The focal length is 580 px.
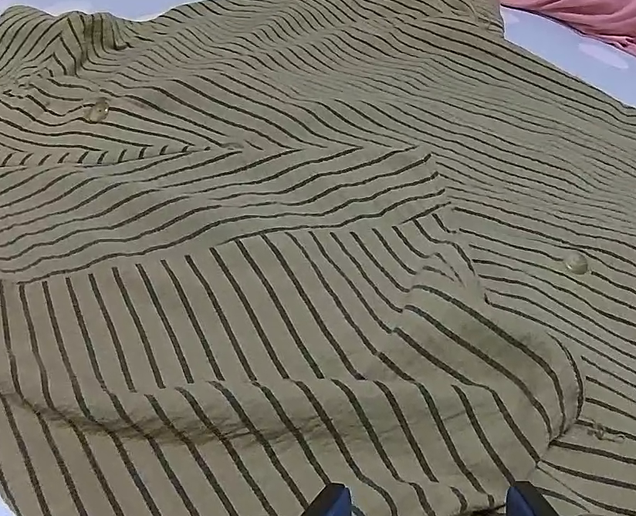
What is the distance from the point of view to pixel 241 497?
164mm

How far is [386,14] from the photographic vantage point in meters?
0.525

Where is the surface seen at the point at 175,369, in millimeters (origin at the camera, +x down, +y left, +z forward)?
(39, 54, 201)

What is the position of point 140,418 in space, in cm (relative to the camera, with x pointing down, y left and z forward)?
(5.1, 6.2, 17.8)

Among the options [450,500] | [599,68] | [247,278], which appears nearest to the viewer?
[450,500]

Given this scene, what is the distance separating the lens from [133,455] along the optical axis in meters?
0.172

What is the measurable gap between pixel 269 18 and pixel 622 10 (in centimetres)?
48.1

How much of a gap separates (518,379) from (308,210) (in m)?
0.139

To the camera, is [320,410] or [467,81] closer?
[320,410]

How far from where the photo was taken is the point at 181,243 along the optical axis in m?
0.254

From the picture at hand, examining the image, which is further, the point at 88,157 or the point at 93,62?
the point at 93,62

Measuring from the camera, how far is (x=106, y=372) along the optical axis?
0.195m

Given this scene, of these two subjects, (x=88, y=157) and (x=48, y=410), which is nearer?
(x=48, y=410)

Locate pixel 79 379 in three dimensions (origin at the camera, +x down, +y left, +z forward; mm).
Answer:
(41, 89, 190)

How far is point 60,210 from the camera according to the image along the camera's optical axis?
0.263 meters

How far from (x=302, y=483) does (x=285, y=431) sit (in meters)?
0.018

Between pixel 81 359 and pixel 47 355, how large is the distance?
15mm

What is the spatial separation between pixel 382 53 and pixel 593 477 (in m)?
0.389

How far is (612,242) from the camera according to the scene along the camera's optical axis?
11.67 inches

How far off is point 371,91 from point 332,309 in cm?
23.2

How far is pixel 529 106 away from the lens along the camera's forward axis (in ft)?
1.397

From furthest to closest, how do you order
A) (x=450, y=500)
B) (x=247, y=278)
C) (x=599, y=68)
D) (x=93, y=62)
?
(x=599, y=68)
(x=93, y=62)
(x=247, y=278)
(x=450, y=500)

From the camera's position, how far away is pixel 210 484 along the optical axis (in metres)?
0.167
